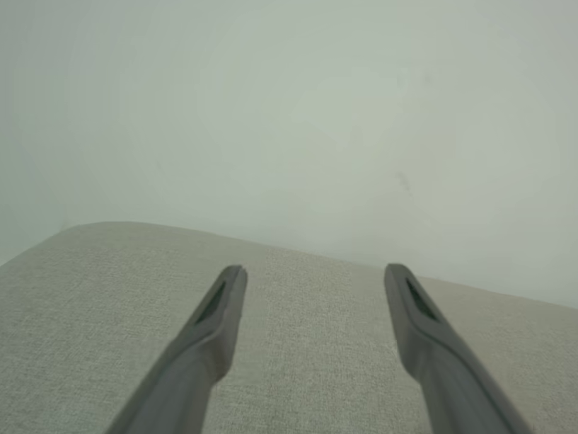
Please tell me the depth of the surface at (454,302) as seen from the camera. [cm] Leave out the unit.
39.0

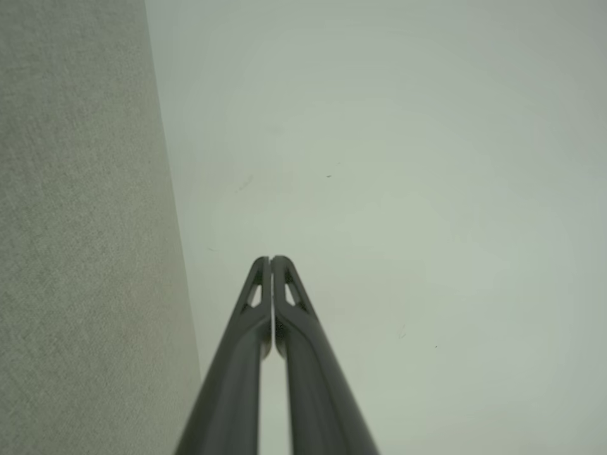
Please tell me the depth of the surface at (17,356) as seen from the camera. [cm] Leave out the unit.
12.7

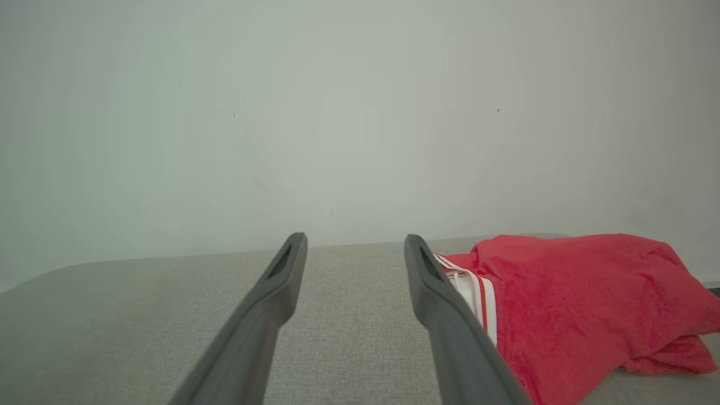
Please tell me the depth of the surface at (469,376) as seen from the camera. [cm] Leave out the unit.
6.3

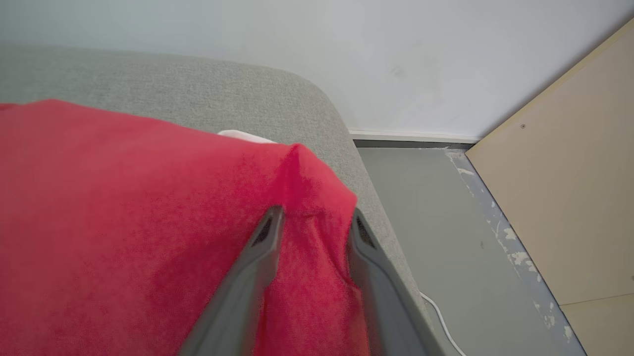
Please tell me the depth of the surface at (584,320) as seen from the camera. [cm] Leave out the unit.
54.2

